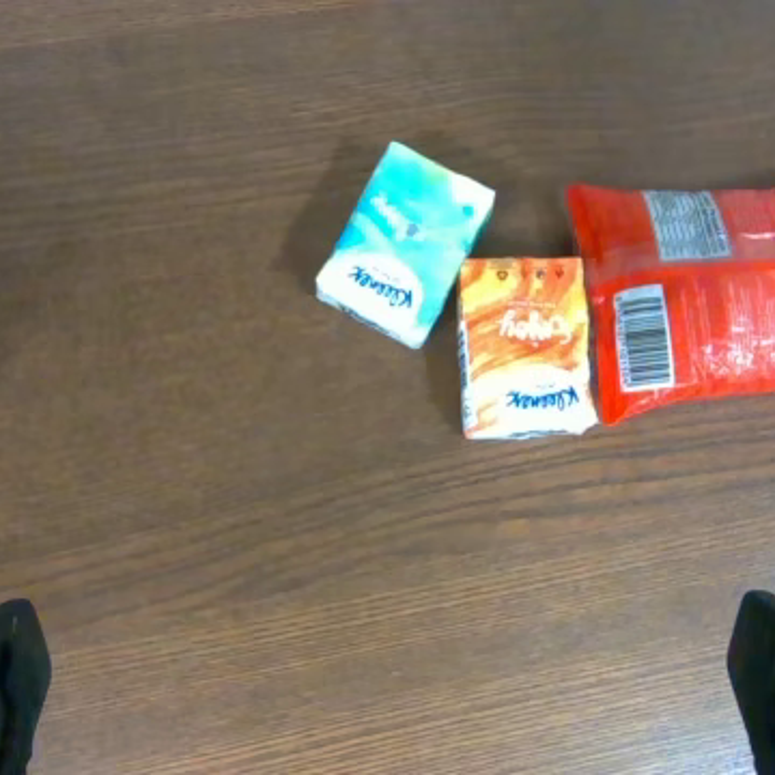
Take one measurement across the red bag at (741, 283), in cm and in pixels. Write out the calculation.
Actual size ≈ 9.2 cm
Edge pixels: (735, 189), (749, 393)
Apparent size = √((749 − 735)² + (393 − 189)²) = 204 px
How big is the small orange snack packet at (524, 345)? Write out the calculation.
Actual size ≈ 7.6 cm
Edge pixels: (520, 258), (529, 435)
Apparent size = √((529 − 520)² + (435 − 258)²) = 177 px
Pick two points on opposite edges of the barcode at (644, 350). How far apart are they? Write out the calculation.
Actual size ≈ 4.2 cm
Edge pixels: (637, 289), (649, 387)
Apparent size = √((649 − 637)² + (387 − 289)²) = 99 px
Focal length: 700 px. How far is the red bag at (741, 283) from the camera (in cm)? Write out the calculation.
Depth = focal length × actual size ÷ apparent size = 700 × 9.2 ÷ 204 = 31.6 cm
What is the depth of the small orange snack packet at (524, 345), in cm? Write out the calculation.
Depth = focal length × actual size ÷ apparent size = 700 × 7.6 ÷ 177 = 30.1 cm
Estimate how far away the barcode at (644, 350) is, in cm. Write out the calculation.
Depth = focal length × actual size ÷ apparent size = 700 × 4.2 ÷ 99 = 29.7 cm
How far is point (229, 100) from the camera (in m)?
0.339
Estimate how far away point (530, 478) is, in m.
0.309
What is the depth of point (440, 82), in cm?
35.0
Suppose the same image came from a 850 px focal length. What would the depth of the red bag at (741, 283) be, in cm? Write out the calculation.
Depth = focal length × actual size ÷ apparent size = 850 × 9.2 ÷ 204 = 38.3 cm
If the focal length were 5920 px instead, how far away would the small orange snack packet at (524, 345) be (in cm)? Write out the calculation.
Depth = focal length × actual size ÷ apparent size = 5920 × 7.6 ÷ 177 = 254.2 cm
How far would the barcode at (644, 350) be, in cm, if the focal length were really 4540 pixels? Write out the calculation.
Depth = focal length × actual size ÷ apparent size = 4540 × 4.2 ÷ 99 = 192.6 cm
